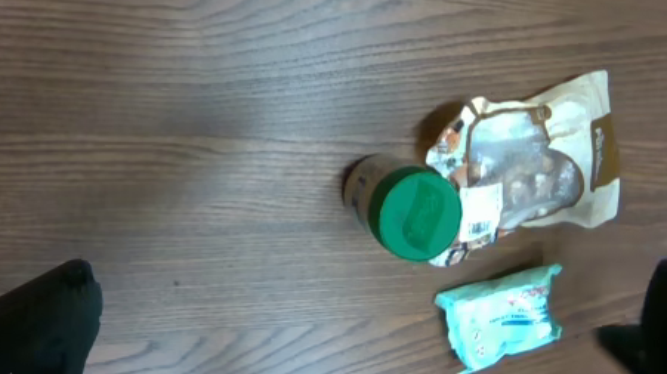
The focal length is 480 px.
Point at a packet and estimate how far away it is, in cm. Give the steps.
Pixel: (500, 324)
Edges: (496, 279), (520, 352)
Size in the image = sqrt((520 - 496)^2 + (352 - 279)^2) = 77 px
Real size: about 7.1 cm
Distance = focal length * real size / size in the image = 480 * 7.1 / 77 = 44.3 cm
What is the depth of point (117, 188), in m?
0.357
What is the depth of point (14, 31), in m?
0.329
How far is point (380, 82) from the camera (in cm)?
41.2
